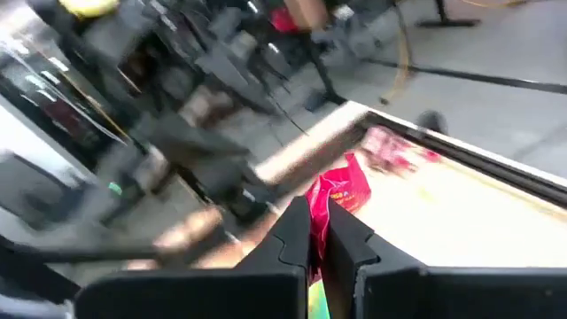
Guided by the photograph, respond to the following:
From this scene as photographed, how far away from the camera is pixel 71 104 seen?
9.646 ft

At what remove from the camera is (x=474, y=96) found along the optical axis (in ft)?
6.249

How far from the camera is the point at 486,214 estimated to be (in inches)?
15.96

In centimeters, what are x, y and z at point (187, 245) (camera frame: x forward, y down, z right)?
(62.2, 18.8, -22.1)

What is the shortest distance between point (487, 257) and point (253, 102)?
0.352 meters

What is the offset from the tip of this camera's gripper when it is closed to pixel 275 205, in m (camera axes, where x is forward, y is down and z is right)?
(0.527, 0.083, -0.039)

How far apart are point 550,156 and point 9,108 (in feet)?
13.687

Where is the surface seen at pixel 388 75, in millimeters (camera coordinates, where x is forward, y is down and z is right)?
(2655, -773, 921)

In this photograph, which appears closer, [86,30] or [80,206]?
[86,30]

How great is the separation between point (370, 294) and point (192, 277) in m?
0.033

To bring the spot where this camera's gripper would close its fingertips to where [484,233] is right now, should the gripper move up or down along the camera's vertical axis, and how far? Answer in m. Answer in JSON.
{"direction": "down", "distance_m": 0.083}

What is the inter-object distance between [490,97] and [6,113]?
4064 mm

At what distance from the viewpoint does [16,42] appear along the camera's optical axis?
2.597 m

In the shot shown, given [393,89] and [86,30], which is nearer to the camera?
[86,30]

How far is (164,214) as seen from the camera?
8.783 feet

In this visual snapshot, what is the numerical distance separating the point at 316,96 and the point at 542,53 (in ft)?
5.572

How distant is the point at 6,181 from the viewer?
8.556ft

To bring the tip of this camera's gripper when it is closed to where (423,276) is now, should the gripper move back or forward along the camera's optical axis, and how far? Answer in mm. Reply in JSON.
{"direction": "back", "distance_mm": 74}

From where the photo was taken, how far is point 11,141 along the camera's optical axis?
2.721m

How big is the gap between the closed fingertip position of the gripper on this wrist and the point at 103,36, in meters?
0.259

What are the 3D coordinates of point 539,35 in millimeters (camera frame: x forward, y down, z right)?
(2048, -887, 1803)

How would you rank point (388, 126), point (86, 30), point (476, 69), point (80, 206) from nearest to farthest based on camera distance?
point (86, 30)
point (388, 126)
point (476, 69)
point (80, 206)

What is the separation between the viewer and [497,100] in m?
1.770

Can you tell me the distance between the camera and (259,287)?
3.5 cm

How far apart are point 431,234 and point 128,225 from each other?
121.53 inches

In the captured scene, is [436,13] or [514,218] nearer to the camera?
[514,218]

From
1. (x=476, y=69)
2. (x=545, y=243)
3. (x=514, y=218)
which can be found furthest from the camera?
(x=476, y=69)
